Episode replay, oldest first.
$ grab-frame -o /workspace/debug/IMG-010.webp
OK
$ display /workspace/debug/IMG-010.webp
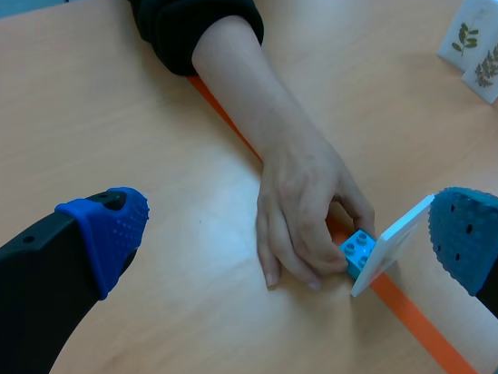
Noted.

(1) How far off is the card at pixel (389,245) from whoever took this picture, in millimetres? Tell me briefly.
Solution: Roughly 240 mm.
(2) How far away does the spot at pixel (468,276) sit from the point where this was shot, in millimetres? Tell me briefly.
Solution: Looks like 92 mm.
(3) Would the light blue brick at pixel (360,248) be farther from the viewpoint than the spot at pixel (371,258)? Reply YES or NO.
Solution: YES
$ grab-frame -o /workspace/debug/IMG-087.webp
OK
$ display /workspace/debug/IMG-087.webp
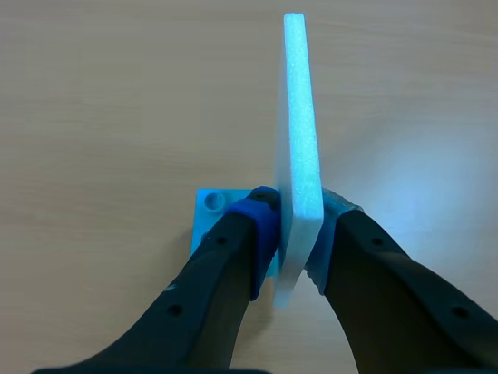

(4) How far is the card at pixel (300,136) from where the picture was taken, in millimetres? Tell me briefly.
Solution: I'd estimate 91 mm.
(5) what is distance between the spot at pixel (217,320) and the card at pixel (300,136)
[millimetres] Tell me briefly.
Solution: 48 mm
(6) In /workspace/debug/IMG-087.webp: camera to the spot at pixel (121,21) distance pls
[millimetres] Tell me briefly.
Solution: Approximately 233 mm.
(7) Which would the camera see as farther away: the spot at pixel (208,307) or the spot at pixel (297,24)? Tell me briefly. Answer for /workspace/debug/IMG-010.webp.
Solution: It's the spot at pixel (297,24).
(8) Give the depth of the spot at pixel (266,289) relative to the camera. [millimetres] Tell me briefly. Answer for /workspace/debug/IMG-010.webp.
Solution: That's 296 mm.
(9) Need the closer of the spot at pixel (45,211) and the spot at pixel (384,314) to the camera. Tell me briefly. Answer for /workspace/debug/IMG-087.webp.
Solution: The spot at pixel (384,314), by the look of it.
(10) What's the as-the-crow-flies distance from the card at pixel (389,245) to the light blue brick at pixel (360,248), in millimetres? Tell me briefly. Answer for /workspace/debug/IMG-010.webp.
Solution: 63 mm or so.
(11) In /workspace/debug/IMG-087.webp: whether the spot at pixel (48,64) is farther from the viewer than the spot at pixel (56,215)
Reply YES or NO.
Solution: YES
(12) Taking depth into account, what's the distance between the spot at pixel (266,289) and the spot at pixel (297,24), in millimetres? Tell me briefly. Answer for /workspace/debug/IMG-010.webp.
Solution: My estimate is 383 mm.
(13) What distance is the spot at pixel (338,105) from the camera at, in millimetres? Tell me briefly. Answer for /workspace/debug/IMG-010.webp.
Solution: Roughly 418 mm.
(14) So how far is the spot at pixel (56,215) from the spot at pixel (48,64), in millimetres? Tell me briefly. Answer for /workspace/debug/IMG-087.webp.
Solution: Approximately 100 mm.
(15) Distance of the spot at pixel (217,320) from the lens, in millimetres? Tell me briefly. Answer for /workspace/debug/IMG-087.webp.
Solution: Depth: 75 mm.
